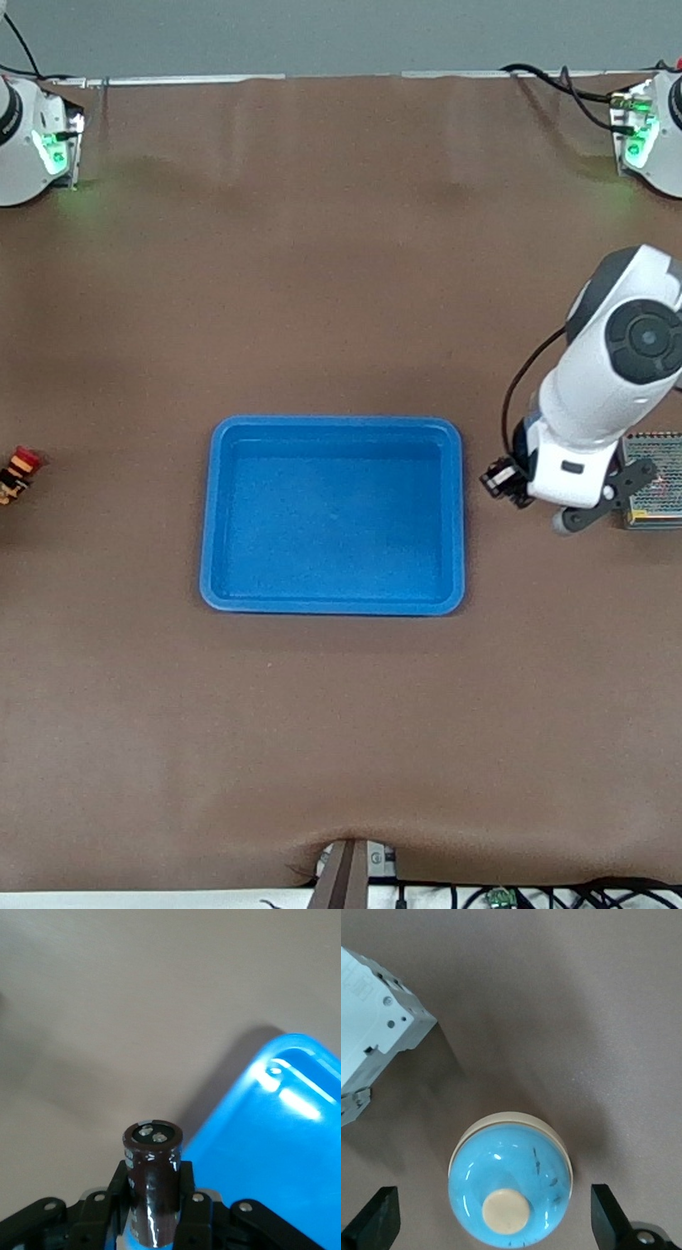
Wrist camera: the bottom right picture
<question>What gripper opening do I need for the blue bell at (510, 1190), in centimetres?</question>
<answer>5.7</answer>
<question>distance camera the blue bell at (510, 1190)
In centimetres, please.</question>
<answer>13.4</answer>
